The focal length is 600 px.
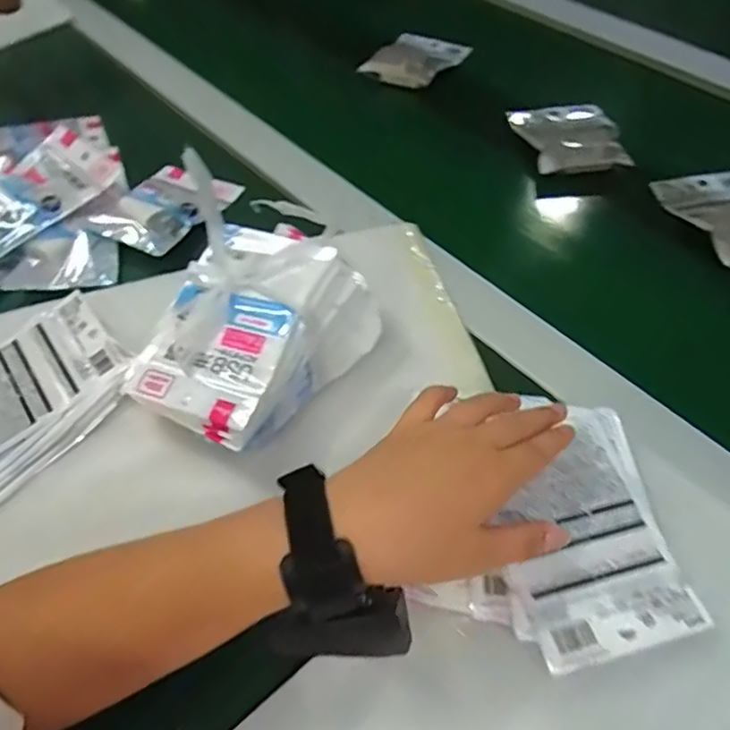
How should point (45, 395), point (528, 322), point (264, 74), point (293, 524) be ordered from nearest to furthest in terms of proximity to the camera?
1. point (293, 524)
2. point (45, 395)
3. point (528, 322)
4. point (264, 74)

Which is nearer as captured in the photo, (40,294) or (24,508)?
(24,508)

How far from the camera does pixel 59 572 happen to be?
0.307 meters

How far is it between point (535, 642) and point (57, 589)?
0.818ft

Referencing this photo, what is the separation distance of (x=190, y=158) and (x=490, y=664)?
0.364 metres

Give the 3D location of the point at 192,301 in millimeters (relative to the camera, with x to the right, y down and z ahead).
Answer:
(-122, -45, 424)

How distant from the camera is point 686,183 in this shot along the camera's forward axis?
58.5 centimetres

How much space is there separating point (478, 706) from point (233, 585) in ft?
0.488

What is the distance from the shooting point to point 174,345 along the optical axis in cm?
41.2

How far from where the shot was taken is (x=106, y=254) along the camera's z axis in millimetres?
549

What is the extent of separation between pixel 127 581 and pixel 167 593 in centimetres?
2.1

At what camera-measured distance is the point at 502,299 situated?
2.141 ft

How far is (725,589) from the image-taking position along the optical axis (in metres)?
0.350

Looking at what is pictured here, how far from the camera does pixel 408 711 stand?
1.049ft

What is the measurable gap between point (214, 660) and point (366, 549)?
0.107 metres

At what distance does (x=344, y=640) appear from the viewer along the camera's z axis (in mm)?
307

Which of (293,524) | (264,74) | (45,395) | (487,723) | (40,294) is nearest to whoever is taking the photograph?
(293,524)

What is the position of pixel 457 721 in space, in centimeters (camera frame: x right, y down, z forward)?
(4.9, 18.9, 31.7)

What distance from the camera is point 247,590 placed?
290mm

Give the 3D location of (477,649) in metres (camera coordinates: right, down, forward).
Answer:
(0.062, 0.158, 0.331)

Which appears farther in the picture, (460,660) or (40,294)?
(40,294)

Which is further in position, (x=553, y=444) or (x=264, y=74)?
(x=264, y=74)

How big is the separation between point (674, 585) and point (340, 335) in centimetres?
26.5
